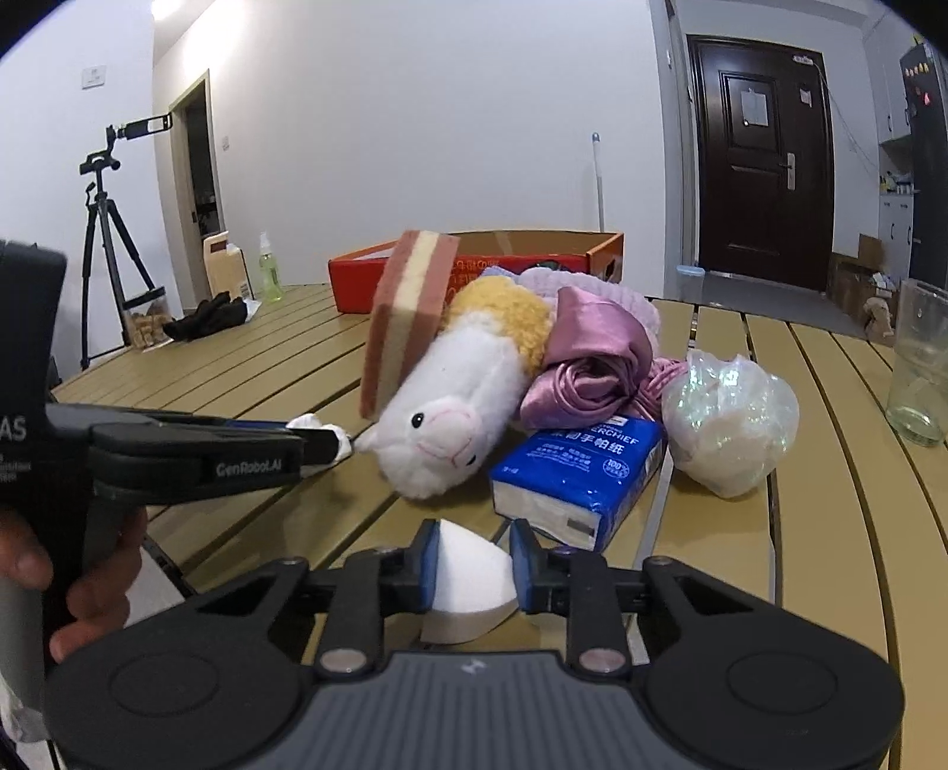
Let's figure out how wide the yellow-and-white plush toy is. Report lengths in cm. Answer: 4.7
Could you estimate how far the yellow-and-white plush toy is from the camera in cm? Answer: 17.1
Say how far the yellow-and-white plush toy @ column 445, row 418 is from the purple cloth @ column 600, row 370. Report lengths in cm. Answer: 7.2
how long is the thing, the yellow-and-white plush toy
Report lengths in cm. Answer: 11.2
